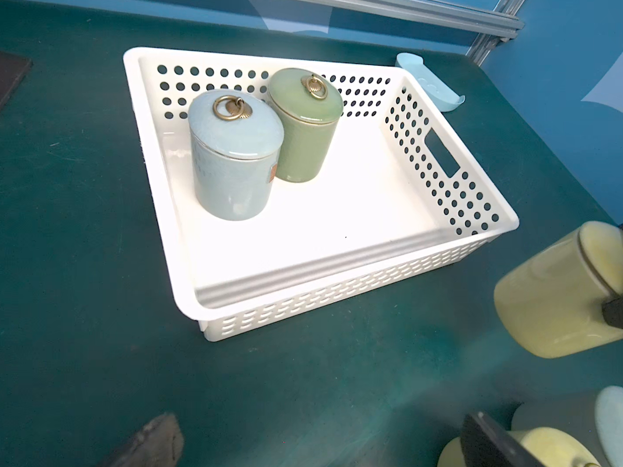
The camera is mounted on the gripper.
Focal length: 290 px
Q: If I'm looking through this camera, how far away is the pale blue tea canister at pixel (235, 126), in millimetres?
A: 234 mm.
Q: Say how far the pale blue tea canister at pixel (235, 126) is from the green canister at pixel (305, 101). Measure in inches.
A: 3.2 in.
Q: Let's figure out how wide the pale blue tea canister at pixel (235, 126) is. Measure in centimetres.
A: 7.4 cm.
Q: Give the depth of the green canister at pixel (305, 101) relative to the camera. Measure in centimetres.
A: 28.0 cm.
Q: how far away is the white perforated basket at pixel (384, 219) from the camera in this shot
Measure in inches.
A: 14.1 in.
